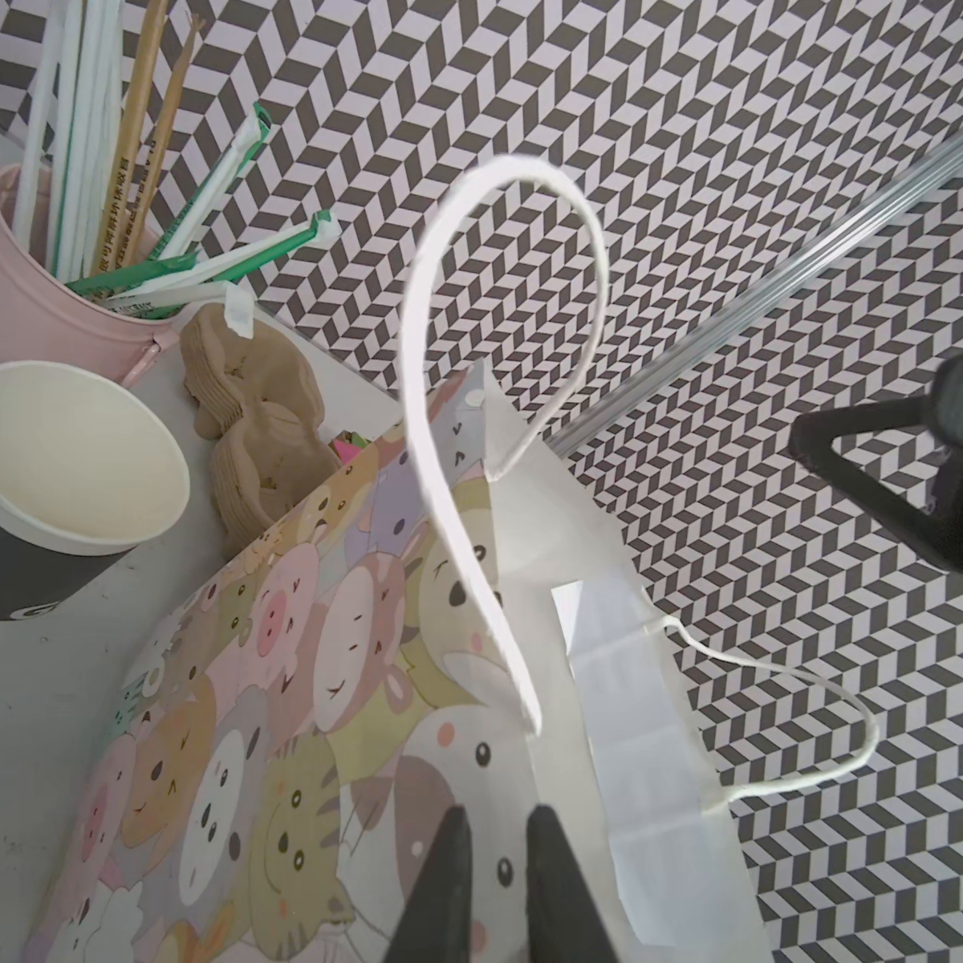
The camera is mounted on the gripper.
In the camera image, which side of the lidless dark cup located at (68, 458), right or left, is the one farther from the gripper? left
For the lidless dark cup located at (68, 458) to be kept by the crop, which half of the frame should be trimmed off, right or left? right
